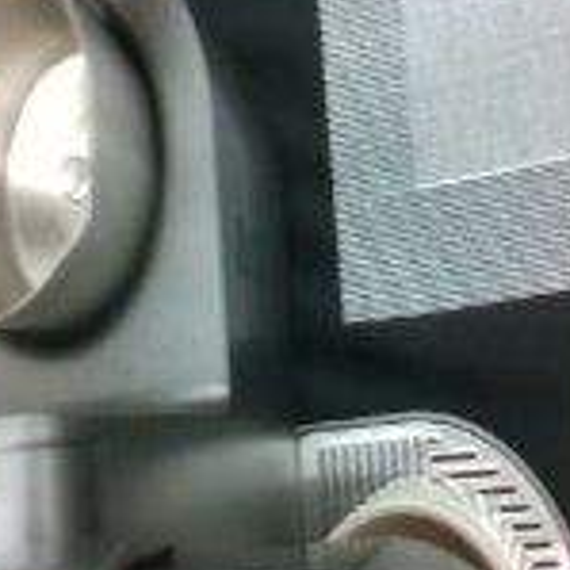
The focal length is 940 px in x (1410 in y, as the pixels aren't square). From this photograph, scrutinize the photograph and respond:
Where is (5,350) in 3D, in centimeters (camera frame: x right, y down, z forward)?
(-10.9, 1.7, 36.5)

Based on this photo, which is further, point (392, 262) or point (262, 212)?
point (392, 262)

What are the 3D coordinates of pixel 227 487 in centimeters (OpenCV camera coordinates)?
(-2.1, 4.9, 33.7)

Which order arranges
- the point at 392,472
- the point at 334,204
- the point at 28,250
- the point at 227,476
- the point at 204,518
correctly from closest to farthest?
1. the point at 204,518
2. the point at 227,476
3. the point at 28,250
4. the point at 392,472
5. the point at 334,204

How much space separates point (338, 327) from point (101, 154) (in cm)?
18.4

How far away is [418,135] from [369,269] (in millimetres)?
51

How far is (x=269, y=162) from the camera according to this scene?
45.4 cm

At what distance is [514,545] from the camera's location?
16.48 inches

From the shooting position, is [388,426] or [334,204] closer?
[388,426]

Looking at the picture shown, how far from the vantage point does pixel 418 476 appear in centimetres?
43.5

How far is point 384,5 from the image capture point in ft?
1.566

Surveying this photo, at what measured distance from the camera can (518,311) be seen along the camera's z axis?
45.2 centimetres

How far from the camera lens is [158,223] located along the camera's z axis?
0.353 metres

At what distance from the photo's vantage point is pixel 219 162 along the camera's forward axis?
35.8 cm

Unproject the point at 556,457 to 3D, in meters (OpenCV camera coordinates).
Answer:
(0.127, 0.054, 0.444)

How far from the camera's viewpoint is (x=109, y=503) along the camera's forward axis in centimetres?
23.8

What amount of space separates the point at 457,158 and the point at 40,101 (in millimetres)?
200

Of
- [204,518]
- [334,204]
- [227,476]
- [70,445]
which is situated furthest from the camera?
[334,204]

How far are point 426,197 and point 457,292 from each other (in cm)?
3.5

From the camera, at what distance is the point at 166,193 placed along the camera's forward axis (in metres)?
0.353

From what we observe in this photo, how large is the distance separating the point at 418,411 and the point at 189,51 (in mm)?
174

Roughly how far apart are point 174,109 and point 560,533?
0.212 metres

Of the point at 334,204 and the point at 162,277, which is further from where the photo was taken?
the point at 334,204
